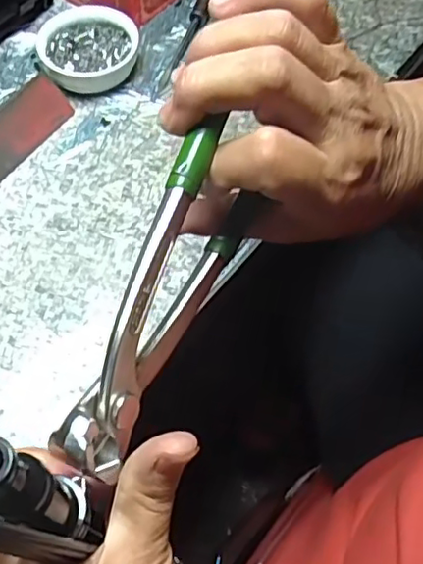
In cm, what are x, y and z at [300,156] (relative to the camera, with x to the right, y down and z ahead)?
(3.0, -4.4, 22.4)

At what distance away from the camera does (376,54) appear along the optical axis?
493 mm

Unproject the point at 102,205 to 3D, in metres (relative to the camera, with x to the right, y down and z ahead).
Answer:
(-0.073, -0.050, 0.406)

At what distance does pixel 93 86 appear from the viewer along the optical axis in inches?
17.61

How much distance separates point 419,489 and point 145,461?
7.61 inches

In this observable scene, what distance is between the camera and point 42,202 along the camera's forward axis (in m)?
0.404

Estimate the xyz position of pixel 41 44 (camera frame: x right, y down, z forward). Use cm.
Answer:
(-12.7, -17.7, 45.6)

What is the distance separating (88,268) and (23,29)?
0.795 feet

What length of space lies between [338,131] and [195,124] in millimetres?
53

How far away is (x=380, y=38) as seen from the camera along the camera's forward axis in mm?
502

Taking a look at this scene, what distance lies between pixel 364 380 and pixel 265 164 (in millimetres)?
342

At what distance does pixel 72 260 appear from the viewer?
0.380 m

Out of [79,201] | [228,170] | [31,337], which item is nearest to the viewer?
[228,170]

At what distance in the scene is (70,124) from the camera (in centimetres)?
44.2

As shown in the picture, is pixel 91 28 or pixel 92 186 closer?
pixel 92 186

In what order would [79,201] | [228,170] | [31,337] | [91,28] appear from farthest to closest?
[91,28] → [79,201] → [31,337] → [228,170]

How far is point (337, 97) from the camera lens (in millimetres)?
235

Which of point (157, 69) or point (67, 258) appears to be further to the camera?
point (157, 69)

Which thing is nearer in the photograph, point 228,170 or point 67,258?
point 228,170

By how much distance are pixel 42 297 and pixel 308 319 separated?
338mm

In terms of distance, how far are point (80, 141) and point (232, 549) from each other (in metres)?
0.755

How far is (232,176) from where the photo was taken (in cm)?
22.5

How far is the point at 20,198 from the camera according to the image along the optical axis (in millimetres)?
406
